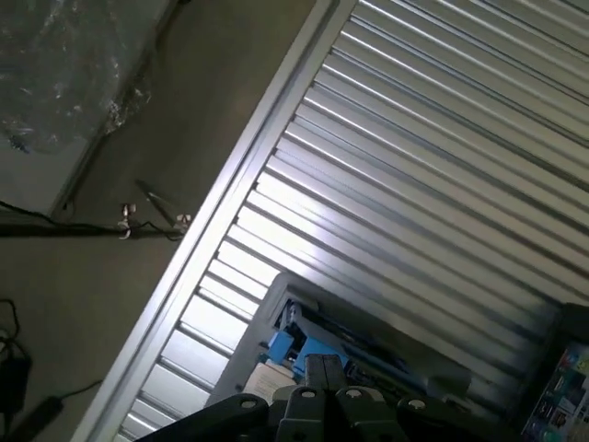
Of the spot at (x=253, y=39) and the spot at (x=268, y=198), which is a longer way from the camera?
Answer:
the spot at (x=253, y=39)
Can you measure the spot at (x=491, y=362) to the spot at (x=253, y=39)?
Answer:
about 120.3 cm
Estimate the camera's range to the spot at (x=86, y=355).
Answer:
about 116.6 cm
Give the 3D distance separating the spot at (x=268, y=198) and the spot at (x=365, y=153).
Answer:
about 10.9 cm
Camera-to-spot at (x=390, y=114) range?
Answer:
about 36.8 cm
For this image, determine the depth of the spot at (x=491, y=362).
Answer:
about 35.2 cm
